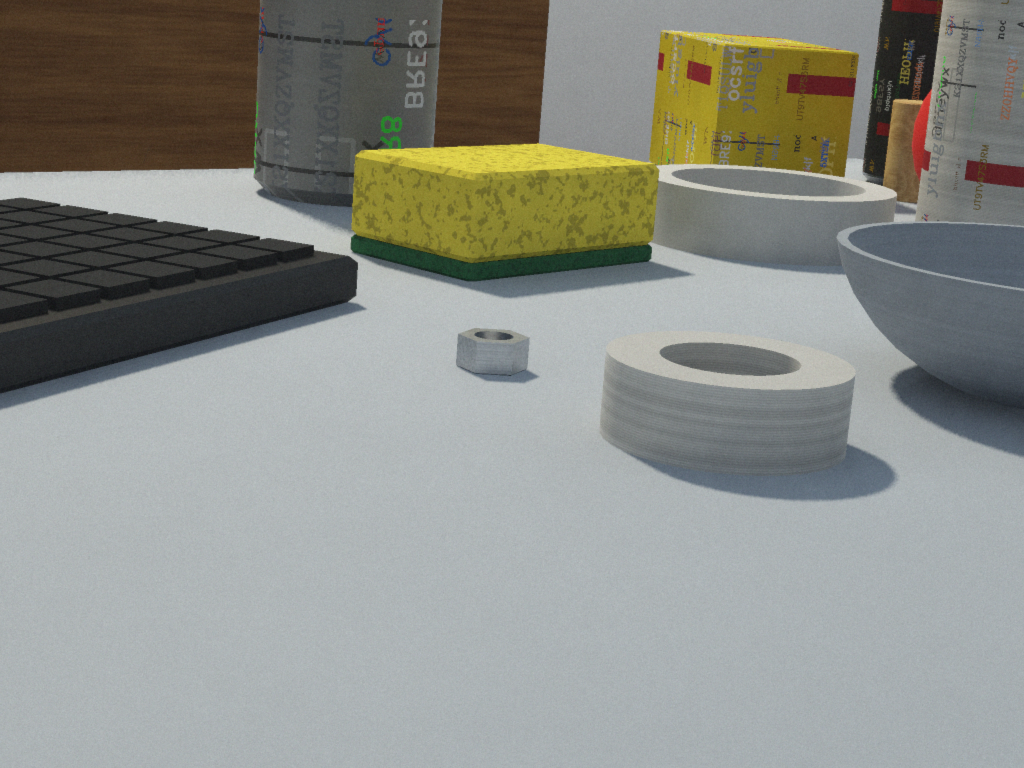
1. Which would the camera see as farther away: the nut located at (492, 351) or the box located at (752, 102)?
the box
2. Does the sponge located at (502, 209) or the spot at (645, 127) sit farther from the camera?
the spot at (645, 127)
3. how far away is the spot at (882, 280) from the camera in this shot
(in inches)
17.4 inches
